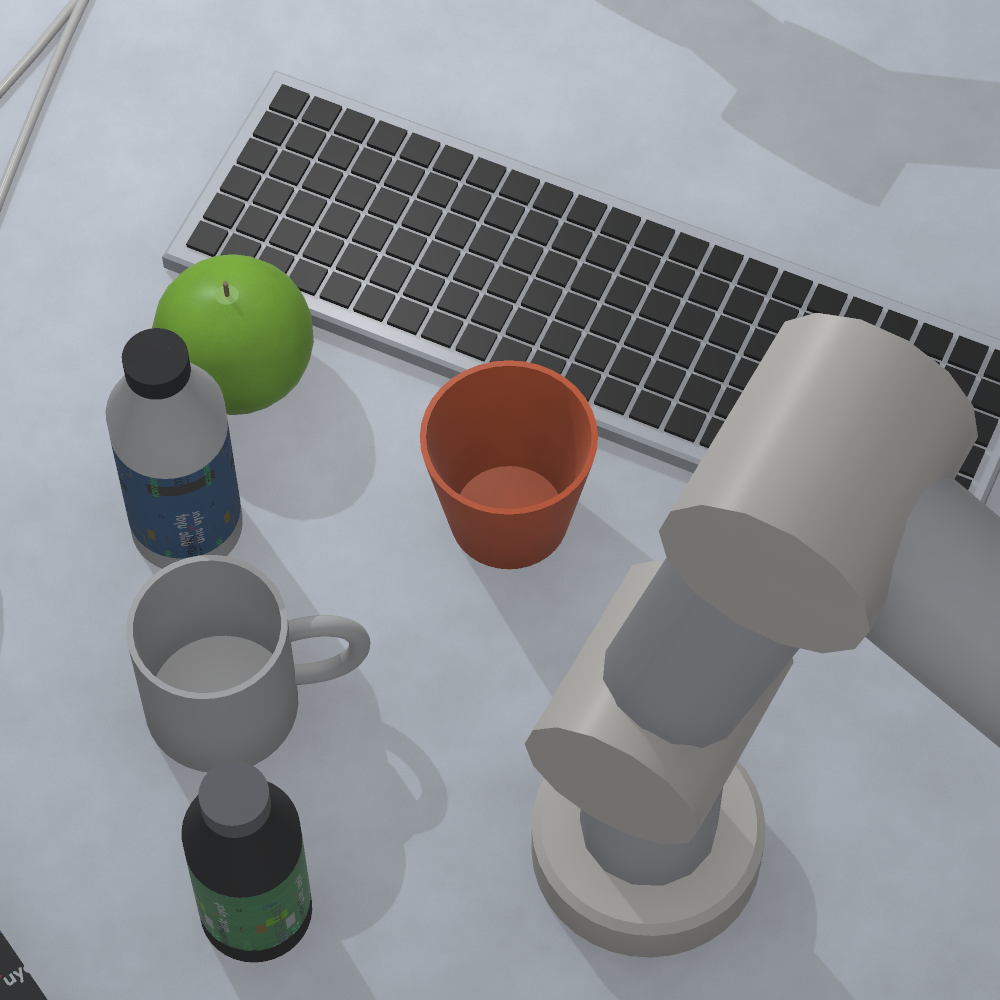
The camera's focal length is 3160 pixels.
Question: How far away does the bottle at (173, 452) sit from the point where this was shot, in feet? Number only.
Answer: 4.7

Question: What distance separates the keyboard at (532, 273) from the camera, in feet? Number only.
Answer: 5.3

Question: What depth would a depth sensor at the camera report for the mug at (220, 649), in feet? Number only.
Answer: 5.0

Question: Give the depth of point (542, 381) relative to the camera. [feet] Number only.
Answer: 5.0

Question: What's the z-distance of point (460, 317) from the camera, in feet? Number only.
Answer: 5.2

